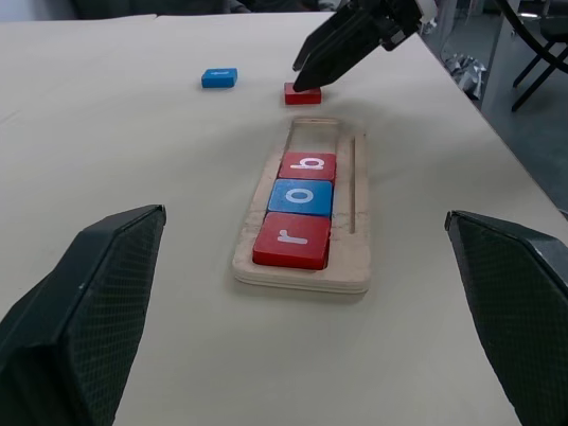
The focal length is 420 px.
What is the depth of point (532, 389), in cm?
7.0
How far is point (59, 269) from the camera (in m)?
0.067
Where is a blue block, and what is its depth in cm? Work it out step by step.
Pixel: (297, 197)
Endpoints: (271, 195), (331, 199)
Apparent size = √((331 - 271)² + (199 - 195)²) = 60 px
Physical size ≈ 3.2 cm
Distance = focal length × physical size / apparent size = 420 × 3.2 / 60 = 22.4 cm
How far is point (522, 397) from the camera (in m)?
0.072
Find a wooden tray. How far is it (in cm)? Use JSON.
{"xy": [344, 274], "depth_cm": 17.7}
